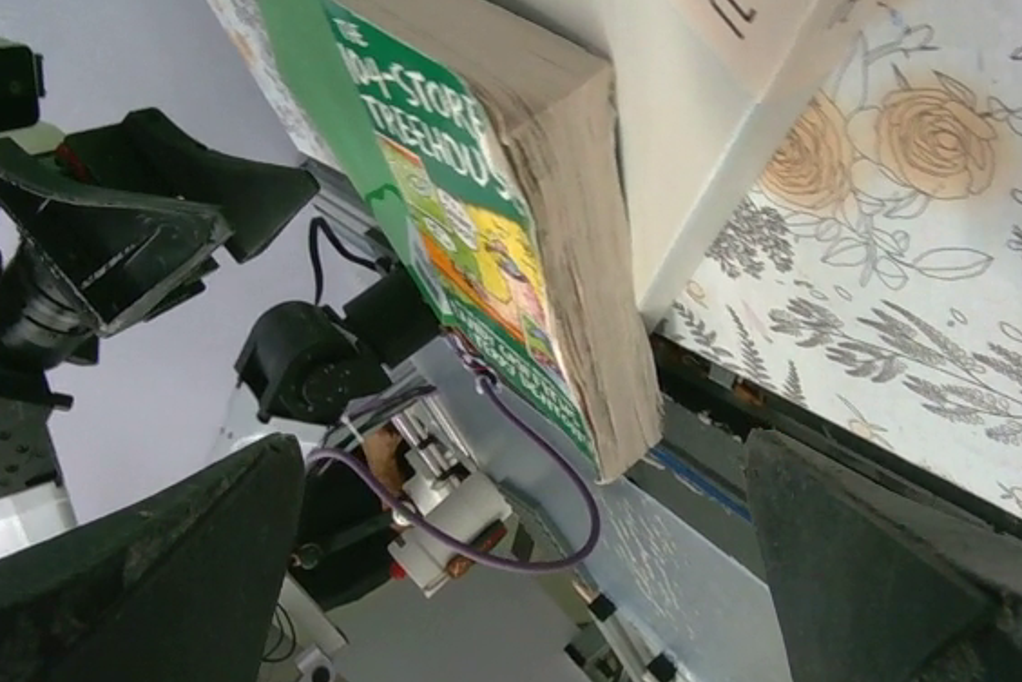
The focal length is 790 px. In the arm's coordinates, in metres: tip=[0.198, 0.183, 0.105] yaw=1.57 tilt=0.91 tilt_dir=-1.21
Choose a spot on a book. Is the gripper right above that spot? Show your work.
Book: pixel (484, 93)
Going straight down, the gripper lands at: (879, 156)
Error right in the image ≈ -0.087 m
Error up in the image ≈ -0.021 m (measured parallel to the ground, though from here the point appears above the landing spot)
Image right, in the arm's axes = (cos(yaw), sin(yaw)) = (cos(1.57), sin(1.57)) = (0.001, 1.000)
Image up, in the arm's axes = (-sin(yaw), cos(yaw)) = (-1.000, 0.001)
Move = error right × image right + error up × image up = -0.087 × (0.001, 1.000) + (-0.021) × (-1.000, 0.001) = (0.021, -0.087) m
New position = tip + move = (0.198, 0.183) + (0.021, -0.087) = (0.219, 0.096) m
Distance to move = √(0.021² + (-0.087)²) = 0.089 m
Lined up (within 0.02 m)? 0.089 ≥ 0.02, so no
